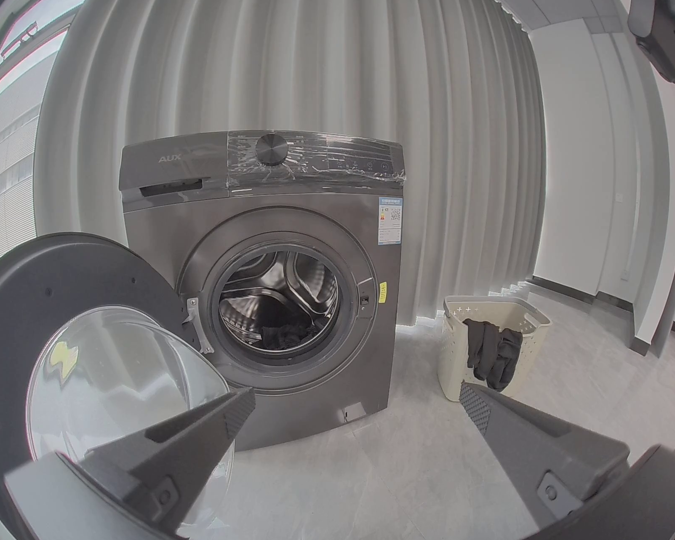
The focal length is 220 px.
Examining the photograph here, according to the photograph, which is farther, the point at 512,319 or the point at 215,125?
the point at 512,319

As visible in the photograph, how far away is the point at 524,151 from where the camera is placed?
128.5 cm

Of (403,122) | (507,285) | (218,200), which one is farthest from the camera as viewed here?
(507,285)

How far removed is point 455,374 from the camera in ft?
2.128

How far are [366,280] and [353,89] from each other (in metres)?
0.811

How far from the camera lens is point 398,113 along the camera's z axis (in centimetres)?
91.0

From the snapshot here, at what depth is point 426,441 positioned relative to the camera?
0.544 m

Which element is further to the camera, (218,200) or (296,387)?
(296,387)

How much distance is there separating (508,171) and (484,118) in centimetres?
47.5

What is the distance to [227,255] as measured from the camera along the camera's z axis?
39.8cm

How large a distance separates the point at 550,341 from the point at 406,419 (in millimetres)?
1074

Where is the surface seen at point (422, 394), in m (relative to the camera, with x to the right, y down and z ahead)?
(0.326, 0.489, 0.740)

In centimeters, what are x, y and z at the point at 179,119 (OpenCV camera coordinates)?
(-53.8, -50.9, 56.3)

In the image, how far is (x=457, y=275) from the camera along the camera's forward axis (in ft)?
4.177

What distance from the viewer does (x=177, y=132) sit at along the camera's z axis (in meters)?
0.572

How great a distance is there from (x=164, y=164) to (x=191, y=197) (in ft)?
0.261

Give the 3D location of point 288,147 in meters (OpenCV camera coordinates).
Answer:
(-0.093, -0.228, 0.375)

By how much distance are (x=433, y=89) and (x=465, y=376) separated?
1.334 metres

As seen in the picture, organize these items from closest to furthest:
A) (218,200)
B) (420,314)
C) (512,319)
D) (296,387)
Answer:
(218,200) < (296,387) < (512,319) < (420,314)

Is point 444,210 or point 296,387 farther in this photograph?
point 444,210

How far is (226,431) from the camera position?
2.87 inches

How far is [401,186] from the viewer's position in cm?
47.5

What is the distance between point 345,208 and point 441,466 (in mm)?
753
